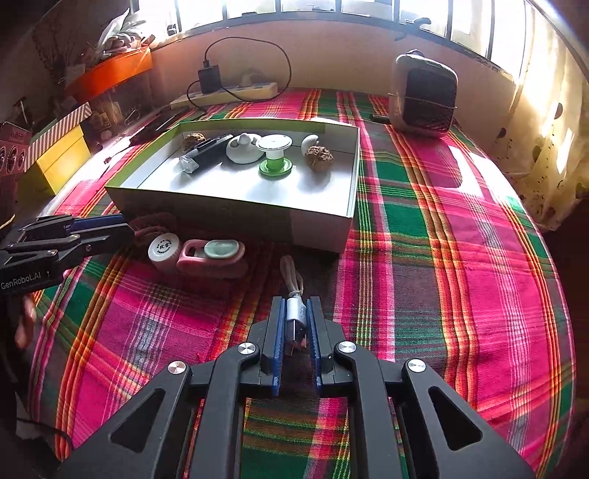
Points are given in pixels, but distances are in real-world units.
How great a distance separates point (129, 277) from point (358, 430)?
0.186 meters

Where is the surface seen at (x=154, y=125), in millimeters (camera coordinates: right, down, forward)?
(-276, -243, 341)

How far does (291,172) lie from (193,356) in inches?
7.19

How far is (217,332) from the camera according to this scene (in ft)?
0.412

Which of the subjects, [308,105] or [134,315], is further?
[308,105]

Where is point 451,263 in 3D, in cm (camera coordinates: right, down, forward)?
(12.7, 1.3, 14.9)

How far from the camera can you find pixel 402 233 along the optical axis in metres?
0.168

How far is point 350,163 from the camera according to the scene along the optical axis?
226 mm

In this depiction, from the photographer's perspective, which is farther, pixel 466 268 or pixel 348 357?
pixel 466 268

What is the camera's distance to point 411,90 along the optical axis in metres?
0.235

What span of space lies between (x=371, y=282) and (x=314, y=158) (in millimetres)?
123

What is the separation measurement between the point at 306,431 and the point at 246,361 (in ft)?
0.210

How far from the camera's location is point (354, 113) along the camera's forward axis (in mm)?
343

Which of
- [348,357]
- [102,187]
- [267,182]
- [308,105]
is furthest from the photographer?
[308,105]

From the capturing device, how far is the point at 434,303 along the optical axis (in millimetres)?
130

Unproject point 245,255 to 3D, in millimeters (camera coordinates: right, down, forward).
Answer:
(-34, 6, 160)

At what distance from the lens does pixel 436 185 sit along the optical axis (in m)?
0.212

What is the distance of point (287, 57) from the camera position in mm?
409

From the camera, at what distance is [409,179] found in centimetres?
21.6

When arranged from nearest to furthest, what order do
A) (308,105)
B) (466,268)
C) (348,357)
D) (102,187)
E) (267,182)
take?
(348,357) → (466,268) → (267,182) → (102,187) → (308,105)

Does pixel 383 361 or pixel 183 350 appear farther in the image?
pixel 183 350

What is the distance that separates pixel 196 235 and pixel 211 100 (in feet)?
1.339

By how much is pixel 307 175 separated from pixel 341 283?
0.383 ft
